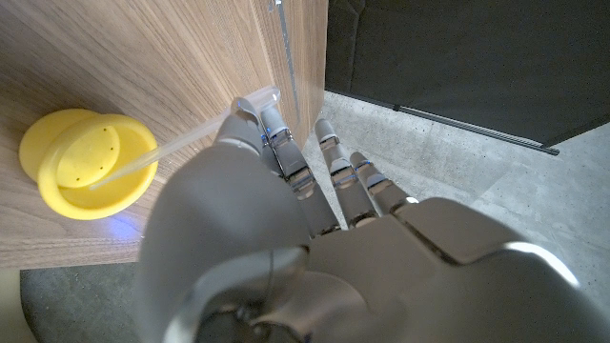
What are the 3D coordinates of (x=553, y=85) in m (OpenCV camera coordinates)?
(0.697, -0.233, 0.587)

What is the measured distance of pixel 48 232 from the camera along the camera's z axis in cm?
19.0

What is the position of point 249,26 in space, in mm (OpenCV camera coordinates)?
(-84, -223, 342)

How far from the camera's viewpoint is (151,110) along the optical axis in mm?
238

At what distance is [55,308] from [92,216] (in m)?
1.25

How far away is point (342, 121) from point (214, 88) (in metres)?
0.76

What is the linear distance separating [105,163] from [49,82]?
0.242 feet

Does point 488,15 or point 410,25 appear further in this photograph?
point 410,25

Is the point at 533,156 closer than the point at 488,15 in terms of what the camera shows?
No

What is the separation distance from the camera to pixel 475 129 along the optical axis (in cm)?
83.9

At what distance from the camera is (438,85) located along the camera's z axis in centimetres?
73.6

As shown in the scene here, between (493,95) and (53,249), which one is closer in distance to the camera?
(53,249)

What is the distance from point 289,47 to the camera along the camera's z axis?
19.46 inches

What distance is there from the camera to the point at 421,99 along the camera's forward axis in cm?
82.4

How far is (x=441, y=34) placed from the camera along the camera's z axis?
591 mm

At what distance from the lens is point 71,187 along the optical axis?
7.44 inches

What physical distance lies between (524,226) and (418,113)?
0.56 metres
